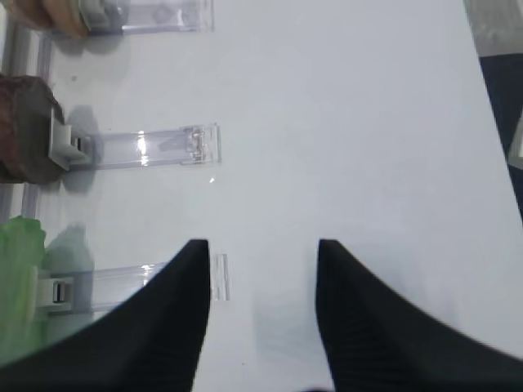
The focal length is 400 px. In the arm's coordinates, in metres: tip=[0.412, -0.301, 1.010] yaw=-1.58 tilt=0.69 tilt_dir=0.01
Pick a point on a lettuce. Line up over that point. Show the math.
Lettuce: at (19, 269)
Spot straight below the gripper: (265, 296)
Error right in the image ≈ -0.170 m
Error up in the image ≈ 0.015 m
Image right, in the arm's axes = (cos(yaw), sin(yaw)) = (cos(-1.58), sin(-1.58)) = (-0.009, -1.000)
Image up, in the arm's axes = (-sin(yaw), cos(yaw)) = (1.000, -0.009)
Move = error right * image right + error up * image up = -0.170 * (-0.009, -1.000) + 0.015 * (1.000, -0.009) = (0.017, 0.170) m
Goal = tip + move = (0.412, -0.301) + (0.017, 0.170) = (0.429, -0.131) m
Distance to move = sqrt(0.017^2 + 0.170^2) = 0.171 m
Already lined up (within 0.02 m)? 0.171 >= 0.02, so no
